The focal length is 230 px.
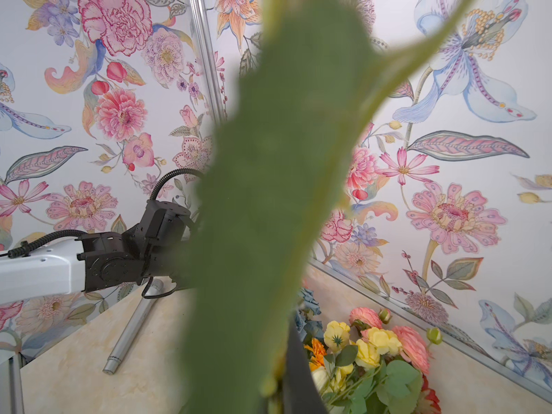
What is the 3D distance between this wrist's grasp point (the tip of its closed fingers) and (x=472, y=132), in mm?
471

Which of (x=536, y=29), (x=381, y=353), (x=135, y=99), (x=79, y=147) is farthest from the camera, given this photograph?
(x=135, y=99)

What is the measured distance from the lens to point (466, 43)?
349mm

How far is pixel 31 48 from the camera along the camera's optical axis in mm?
464

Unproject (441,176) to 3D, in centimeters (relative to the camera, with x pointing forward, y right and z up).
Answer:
(44.8, 31.6, 5.6)

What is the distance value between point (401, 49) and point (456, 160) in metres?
0.207

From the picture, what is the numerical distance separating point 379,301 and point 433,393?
24.3cm

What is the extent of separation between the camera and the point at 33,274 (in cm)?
29.1

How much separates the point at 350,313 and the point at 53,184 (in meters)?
0.820

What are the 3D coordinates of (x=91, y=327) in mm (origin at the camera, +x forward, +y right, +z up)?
(659, -525, -318)

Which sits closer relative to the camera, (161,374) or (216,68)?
(161,374)

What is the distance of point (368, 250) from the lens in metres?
0.639

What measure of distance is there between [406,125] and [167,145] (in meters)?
0.674

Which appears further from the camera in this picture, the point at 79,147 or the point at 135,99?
the point at 135,99

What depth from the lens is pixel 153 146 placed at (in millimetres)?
709

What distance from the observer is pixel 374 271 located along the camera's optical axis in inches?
25.90

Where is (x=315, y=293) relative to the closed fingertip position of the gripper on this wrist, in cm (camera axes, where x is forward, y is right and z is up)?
(59.2, 11.4, -18.8)

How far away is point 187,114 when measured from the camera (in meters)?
0.754

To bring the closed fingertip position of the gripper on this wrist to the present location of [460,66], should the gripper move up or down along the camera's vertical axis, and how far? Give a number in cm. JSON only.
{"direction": "up", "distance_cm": 25.5}

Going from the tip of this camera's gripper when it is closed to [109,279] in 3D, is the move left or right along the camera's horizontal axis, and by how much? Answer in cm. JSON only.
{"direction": "left", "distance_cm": 25.2}

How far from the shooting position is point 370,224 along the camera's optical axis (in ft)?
1.965

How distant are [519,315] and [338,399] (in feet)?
1.256

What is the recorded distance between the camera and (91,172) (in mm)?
616

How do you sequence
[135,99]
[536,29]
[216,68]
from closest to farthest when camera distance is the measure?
[536,29] < [135,99] < [216,68]

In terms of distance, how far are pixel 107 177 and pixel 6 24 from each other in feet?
1.114

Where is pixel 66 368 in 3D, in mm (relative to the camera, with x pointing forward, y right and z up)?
(575, -517, -372)

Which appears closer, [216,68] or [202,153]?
[216,68]
